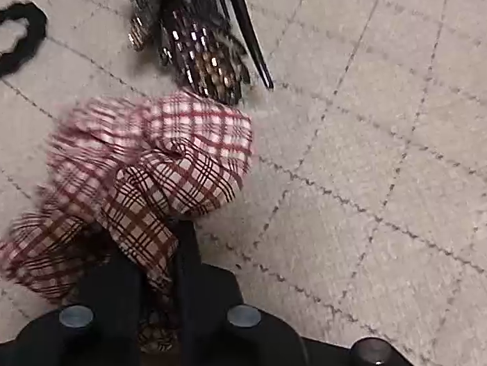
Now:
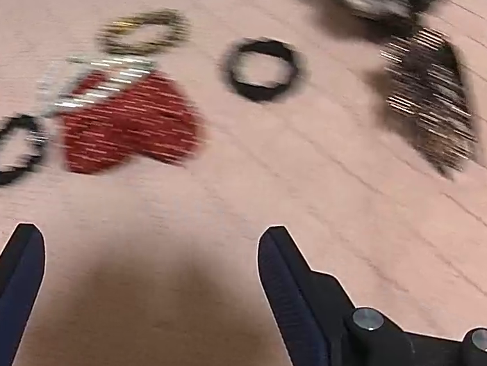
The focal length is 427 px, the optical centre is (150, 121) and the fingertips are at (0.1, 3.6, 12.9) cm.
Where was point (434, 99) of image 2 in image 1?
[178, 13]
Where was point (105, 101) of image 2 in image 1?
out of view
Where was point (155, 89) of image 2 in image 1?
out of view
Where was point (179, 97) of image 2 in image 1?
out of view
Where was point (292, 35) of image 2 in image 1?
out of view
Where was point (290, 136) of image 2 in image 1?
[21, 110]
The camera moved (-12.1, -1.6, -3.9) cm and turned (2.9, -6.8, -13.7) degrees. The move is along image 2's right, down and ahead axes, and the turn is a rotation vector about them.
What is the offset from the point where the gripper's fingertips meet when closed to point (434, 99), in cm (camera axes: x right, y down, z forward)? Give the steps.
Same point in image 1: (178, 13)
Lens distortion: too large to triangulate
Depth ≈ 19.9 cm
Right of the camera ≈ 15.8 cm
Down from the camera ≈ -1.2 cm
From the fingertips = (right, down, depth) - fingertips = (15.8, -1.2, 19.9) - (0.1, 3.6, 12.9) = (15.7, -4.8, 7.0) cm
Between the fingers? no
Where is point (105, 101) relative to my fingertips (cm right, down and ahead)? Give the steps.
Same point in image 1: out of view, so can't triangulate
Depth ≈ 26.0 cm
Right of the camera = (x - centre x) * depth / focal length = (105 - 150) * 26.0 / 427 = -2.7 cm
Down from the camera = (y - centre y) * depth / focal length = (101 - 121) * 26.0 / 427 = -1.2 cm
From the fingertips = (right, down, depth) - fingertips = (-2.7, -1.2, 26.0) - (0.1, 3.6, 12.9) = (-2.8, -4.8, 13.1) cm
Between the fingers? no
